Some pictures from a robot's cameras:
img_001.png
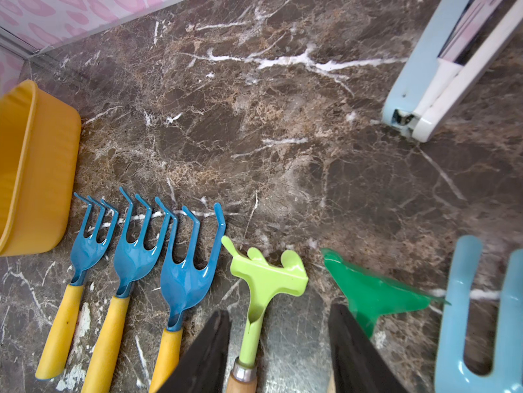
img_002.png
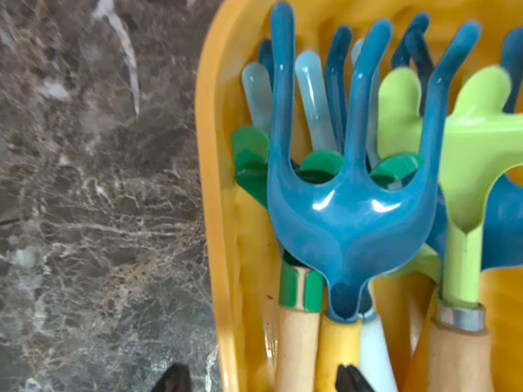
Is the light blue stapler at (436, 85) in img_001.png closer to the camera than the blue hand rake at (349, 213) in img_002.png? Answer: No.
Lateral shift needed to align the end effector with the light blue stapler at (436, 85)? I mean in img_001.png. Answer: 10.1cm right.
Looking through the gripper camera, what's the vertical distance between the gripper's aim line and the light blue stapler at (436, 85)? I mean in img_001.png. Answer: 8.5cm up.
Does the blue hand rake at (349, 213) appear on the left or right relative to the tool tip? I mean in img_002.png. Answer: Right.
